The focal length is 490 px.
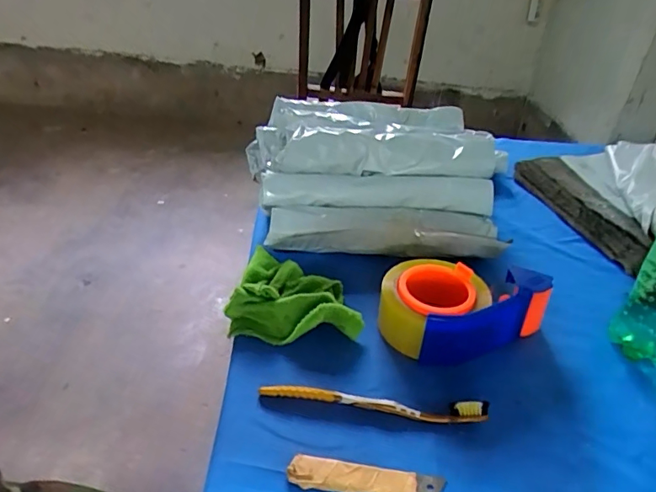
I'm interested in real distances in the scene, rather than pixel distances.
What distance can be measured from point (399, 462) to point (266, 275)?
236 mm

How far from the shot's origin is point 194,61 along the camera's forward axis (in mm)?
2382

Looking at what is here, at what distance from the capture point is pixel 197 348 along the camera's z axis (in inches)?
51.58

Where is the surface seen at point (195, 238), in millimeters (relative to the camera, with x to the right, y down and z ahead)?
(-454, -25, 1738)

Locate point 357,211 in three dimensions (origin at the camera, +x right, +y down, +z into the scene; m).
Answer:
(0.035, -0.040, 0.568)

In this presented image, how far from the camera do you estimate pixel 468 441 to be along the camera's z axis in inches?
14.90

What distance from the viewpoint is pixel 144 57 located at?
2.383 meters

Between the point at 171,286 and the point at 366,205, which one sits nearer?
the point at 366,205

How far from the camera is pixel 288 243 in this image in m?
0.547

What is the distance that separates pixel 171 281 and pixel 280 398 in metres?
1.227

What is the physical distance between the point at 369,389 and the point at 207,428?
0.811m

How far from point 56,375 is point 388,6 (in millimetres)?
1312

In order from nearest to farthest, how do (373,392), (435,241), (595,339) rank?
(373,392), (595,339), (435,241)

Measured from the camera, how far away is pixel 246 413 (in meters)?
0.396

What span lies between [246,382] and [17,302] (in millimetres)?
1236

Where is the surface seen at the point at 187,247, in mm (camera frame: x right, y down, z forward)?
(-470, 4, 1691)

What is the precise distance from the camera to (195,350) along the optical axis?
130.2 centimetres

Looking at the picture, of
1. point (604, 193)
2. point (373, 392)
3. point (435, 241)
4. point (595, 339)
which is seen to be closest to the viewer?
point (373, 392)

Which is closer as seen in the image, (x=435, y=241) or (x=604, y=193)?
(x=435, y=241)

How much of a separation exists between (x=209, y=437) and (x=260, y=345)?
759 millimetres

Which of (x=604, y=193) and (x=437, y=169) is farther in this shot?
(x=604, y=193)

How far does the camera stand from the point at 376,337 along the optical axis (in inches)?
18.45

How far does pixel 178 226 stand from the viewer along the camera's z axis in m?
1.810
